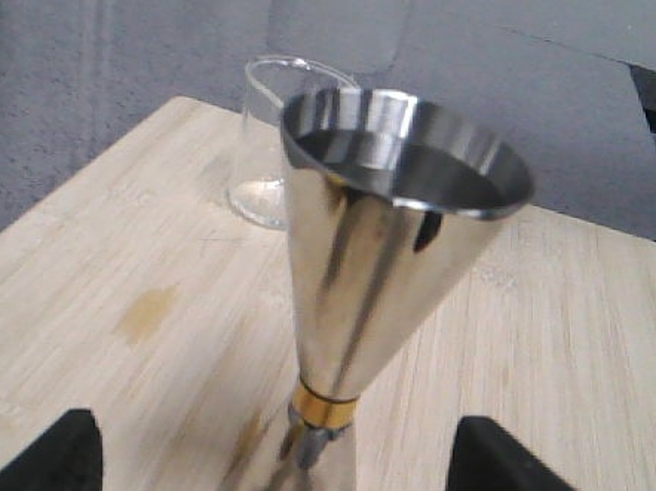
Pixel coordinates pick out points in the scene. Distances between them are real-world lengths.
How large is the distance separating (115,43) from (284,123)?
1.393ft

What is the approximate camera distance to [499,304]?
31.2 cm

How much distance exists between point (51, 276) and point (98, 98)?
0.206 m

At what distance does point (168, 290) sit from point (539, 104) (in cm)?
43.9

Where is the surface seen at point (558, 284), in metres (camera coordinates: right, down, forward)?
(0.103, 0.017, 0.337)

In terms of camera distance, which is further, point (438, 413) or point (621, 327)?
point (621, 327)

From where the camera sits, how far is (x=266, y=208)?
0.332 m

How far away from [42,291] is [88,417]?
0.158m

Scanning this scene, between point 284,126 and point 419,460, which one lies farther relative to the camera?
point 419,460

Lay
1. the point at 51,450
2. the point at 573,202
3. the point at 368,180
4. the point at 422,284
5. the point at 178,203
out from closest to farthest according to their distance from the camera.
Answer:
the point at 51,450 → the point at 422,284 → the point at 368,180 → the point at 178,203 → the point at 573,202

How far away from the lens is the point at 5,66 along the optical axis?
0.440 metres

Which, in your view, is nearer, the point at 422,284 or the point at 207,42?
the point at 422,284

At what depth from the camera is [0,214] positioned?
31.1cm

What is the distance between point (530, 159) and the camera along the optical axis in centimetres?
50.8

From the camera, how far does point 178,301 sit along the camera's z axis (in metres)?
0.262

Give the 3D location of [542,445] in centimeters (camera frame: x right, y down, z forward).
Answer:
(7.1, 6.6, 24.8)

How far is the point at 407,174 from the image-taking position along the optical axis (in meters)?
0.151

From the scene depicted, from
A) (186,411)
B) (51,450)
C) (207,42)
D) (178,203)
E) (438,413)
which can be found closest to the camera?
(51,450)

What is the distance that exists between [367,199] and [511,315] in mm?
208

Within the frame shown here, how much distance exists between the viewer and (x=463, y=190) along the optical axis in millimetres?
148

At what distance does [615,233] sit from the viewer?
1.291 feet

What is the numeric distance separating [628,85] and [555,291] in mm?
465

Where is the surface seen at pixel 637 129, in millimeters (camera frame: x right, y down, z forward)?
(251, -94, 620)
